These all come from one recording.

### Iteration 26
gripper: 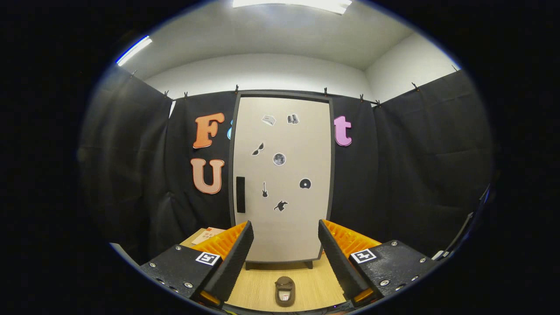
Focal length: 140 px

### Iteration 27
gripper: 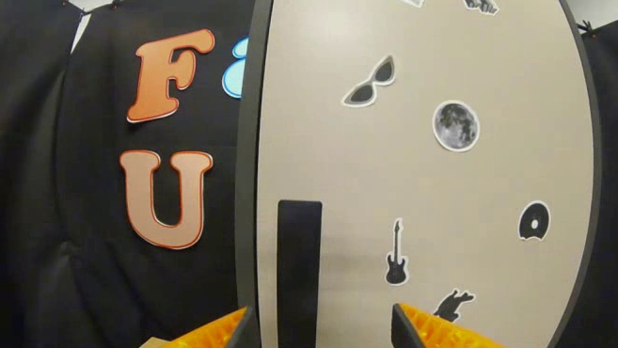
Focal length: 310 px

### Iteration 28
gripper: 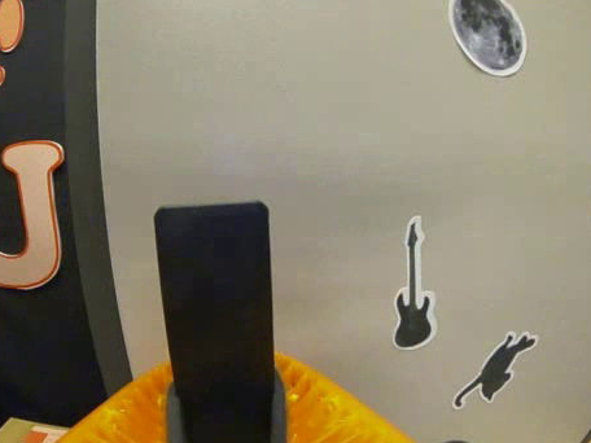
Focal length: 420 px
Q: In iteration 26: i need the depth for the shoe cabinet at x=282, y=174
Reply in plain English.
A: It's 463 mm away.
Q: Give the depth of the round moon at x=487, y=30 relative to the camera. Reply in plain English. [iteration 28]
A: 146 mm from the camera.

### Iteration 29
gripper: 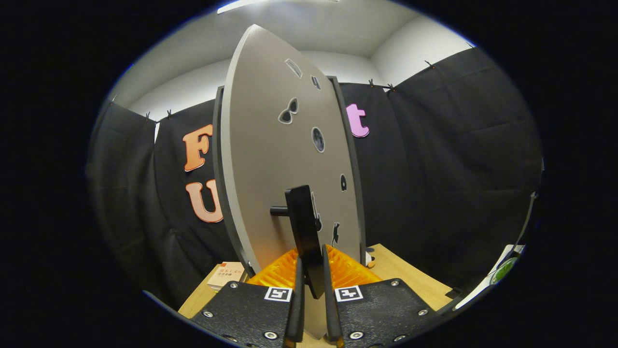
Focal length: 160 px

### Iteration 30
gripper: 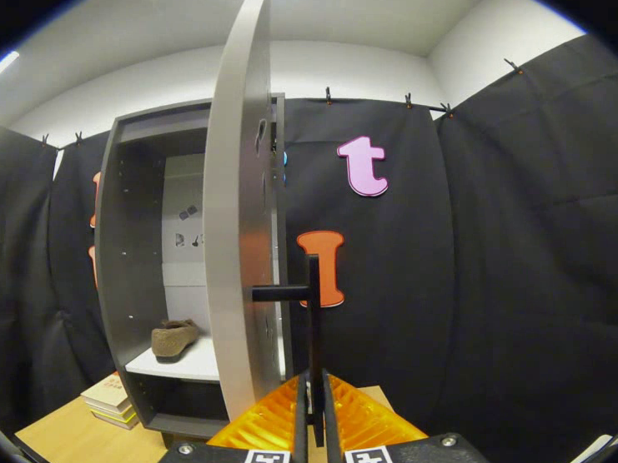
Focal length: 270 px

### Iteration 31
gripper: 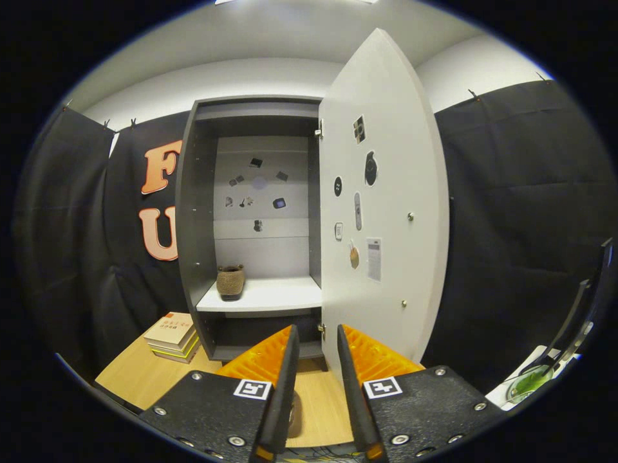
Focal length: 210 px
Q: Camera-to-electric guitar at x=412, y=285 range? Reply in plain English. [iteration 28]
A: 162 mm, roughly.
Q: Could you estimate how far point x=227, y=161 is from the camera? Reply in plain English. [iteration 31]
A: Close to 691 mm.
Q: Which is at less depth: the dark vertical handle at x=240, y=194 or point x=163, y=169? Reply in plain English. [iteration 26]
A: The dark vertical handle at x=240, y=194 is in front.
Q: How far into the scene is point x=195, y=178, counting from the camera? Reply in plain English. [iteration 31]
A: Depth: 492 mm.
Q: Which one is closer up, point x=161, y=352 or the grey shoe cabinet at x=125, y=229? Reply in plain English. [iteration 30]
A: It's point x=161, y=352.
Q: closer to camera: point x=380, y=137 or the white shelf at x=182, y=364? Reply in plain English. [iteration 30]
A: The white shelf at x=182, y=364, I think.
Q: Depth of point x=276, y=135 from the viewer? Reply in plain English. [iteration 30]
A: It's 456 mm away.
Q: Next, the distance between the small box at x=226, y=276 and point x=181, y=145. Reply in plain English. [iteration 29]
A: Approximately 914 mm.
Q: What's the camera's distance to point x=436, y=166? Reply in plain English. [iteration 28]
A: Roughly 154 mm from the viewpoint.
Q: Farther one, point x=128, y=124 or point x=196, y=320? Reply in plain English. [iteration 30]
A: Looks like point x=196, y=320.
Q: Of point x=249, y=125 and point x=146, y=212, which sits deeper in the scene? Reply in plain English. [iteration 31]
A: Point x=146, y=212 is farther.
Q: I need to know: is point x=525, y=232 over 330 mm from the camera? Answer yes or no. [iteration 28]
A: no
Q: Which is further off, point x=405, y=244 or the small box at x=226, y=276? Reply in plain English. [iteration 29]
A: That would be point x=405, y=244.
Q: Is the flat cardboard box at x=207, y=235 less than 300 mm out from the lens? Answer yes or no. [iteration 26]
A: no
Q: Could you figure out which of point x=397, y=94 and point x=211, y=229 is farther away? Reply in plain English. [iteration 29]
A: Probably point x=397, y=94.
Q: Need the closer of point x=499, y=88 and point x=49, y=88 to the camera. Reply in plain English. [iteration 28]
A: It looks like point x=499, y=88 is nearer.
